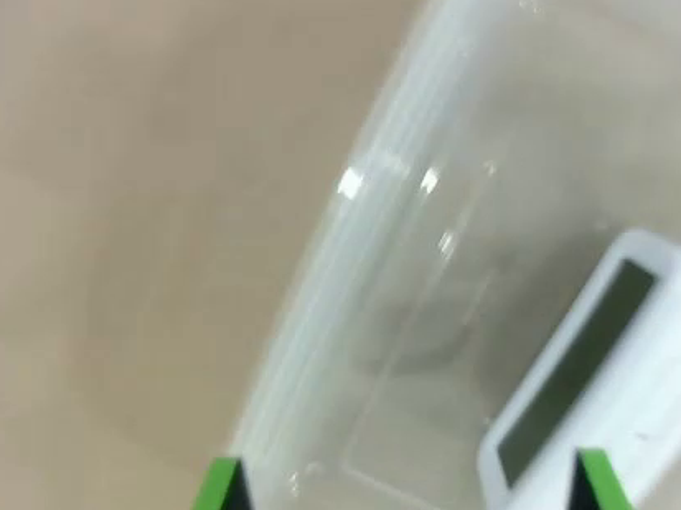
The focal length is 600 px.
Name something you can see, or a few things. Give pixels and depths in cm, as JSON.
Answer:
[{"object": "tub", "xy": [353, 304], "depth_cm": 28.5}, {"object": "clock", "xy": [615, 382], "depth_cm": 20.7}]

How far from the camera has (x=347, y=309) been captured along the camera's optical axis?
0.286 m

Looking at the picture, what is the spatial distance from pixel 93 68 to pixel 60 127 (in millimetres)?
35

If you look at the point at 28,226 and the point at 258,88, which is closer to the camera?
the point at 258,88

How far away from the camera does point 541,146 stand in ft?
0.846

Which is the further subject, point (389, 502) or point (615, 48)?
point (389, 502)

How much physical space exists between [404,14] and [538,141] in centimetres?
8.3

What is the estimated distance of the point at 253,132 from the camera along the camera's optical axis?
27.3 cm

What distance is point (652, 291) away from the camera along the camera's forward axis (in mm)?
205

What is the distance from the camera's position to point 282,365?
0.971 ft

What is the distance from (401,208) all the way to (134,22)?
0.159 metres

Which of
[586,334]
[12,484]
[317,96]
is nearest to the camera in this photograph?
[586,334]

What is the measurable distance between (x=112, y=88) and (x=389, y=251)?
158 millimetres

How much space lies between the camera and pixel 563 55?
0.812 ft

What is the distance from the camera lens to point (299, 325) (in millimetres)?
291

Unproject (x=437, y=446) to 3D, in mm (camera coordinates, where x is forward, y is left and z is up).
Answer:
(296, -49, -98)

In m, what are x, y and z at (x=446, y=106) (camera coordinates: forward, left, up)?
(0.259, -0.046, 0.066)

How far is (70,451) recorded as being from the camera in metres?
0.327
